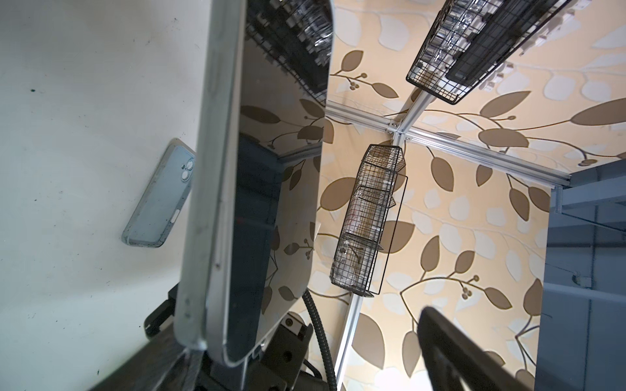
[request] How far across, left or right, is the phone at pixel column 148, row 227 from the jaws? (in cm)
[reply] 24.3 cm to the left
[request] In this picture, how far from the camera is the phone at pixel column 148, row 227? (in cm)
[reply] Roughly 32.5 cm
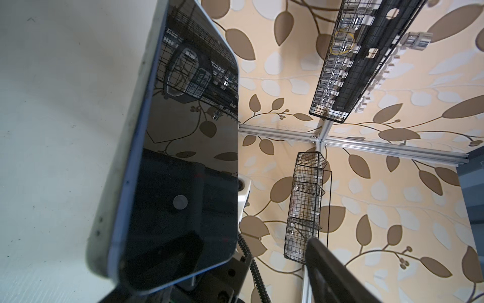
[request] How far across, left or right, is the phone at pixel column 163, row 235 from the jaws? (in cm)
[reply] 3.2 cm to the left
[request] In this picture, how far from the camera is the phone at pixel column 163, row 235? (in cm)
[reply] Roughly 7.0 cm
